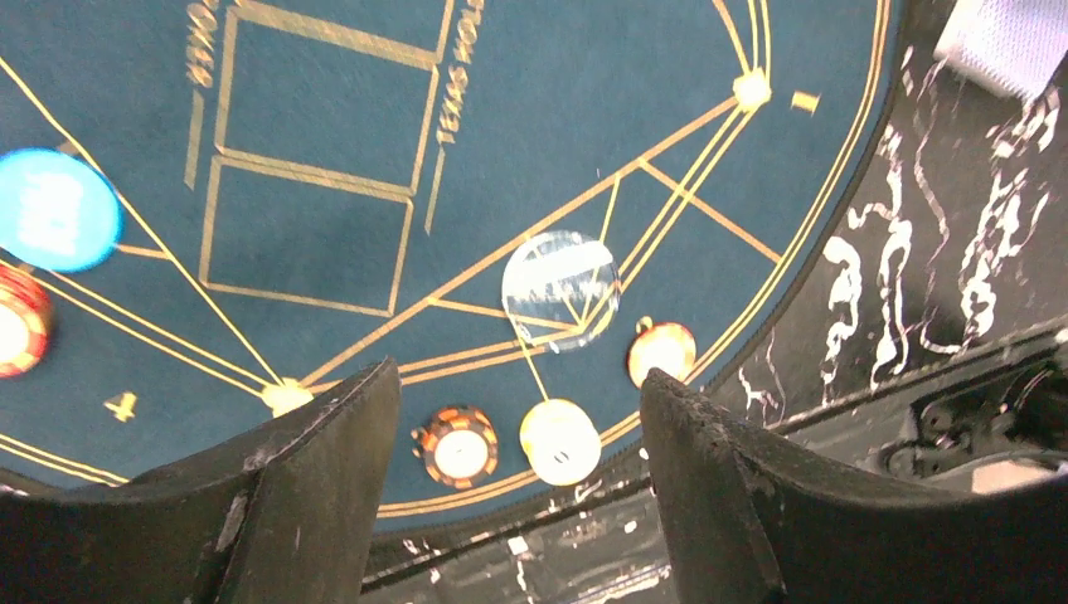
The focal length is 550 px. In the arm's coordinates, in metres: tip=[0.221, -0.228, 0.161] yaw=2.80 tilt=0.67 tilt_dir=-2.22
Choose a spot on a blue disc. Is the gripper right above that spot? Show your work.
Blue disc: at (61, 208)
Going straight down, the gripper lands at: (457, 277)
Error right in the image ≈ -0.169 m
Error up in the image ≈ 0.039 m
Image right, in the arm's axes = (cos(yaw), sin(yaw)) = (cos(2.80), sin(2.80)) = (-0.942, 0.335)
Image up, in the arm's axes = (-sin(yaw), cos(yaw)) = (-0.335, -0.942)
Move = error right × image right + error up × image up = -0.169 × (-0.942, 0.335) + 0.039 × (-0.335, -0.942) = (0.146, -0.093) m
New position = tip + move = (0.221, -0.228) + (0.146, -0.093) = (0.367, -0.321) m
Length of the move = √(0.146² + (-0.093)²) = 0.173 m
Lined up (within 0.02 m)? 0.173 ≥ 0.02, so no
